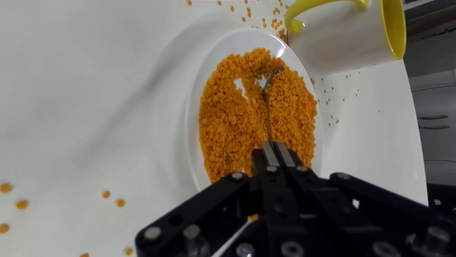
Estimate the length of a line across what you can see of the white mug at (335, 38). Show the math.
Real size ≈ 12.3 cm
Endpoints: (287, 38), (405, 38)
Size in the image = 405 - 287 = 118 px
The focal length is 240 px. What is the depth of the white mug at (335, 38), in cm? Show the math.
Distance from the camera = focal length · real size / size in the image = 240 · 12.3 / 118 = 25.0 cm
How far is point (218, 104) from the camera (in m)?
0.192
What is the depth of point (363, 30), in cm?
22.3
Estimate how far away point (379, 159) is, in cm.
46.3
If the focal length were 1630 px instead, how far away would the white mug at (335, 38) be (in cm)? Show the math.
Distance from the camera = focal length · real size / size in the image = 1630 · 12.3 / 118 = 169.9 cm
